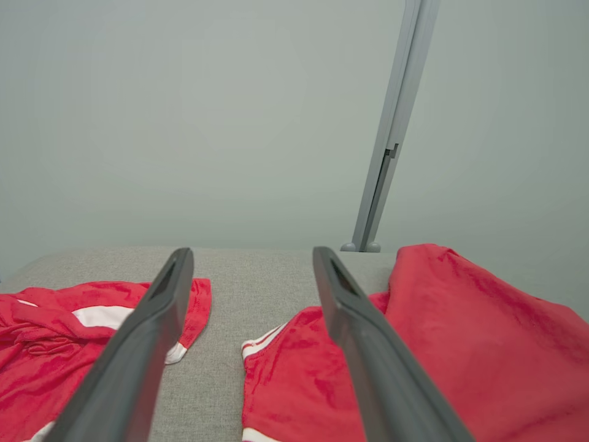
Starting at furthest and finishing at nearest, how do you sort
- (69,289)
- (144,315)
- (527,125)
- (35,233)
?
1. (527,125)
2. (35,233)
3. (69,289)
4. (144,315)

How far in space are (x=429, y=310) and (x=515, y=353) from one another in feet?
0.277

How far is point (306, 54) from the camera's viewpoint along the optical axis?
0.615m

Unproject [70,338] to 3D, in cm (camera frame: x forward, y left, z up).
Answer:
(24.1, 20.0, -10.6)

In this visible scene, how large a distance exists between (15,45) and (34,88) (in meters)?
0.077

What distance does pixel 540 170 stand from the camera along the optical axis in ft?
2.714

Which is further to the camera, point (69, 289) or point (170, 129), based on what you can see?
point (170, 129)

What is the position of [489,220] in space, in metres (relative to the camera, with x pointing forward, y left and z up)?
(0.868, -0.527, 0.000)

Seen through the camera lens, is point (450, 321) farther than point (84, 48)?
No

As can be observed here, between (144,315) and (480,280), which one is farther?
(480,280)

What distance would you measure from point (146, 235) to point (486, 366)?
0.691 metres

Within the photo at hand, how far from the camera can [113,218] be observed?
670mm

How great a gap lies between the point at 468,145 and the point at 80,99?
0.869 m

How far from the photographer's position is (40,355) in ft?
0.761

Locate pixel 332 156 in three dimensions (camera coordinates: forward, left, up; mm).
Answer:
(711, -84, 147)

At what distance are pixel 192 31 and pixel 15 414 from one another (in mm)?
625

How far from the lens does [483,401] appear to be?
0.258 meters

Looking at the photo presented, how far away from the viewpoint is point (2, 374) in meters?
0.207

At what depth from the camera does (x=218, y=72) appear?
594mm

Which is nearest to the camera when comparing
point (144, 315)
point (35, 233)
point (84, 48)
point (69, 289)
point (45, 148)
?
point (144, 315)

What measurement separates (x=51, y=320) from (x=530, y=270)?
1188 millimetres

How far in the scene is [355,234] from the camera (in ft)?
2.665

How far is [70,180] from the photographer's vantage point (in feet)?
2.021
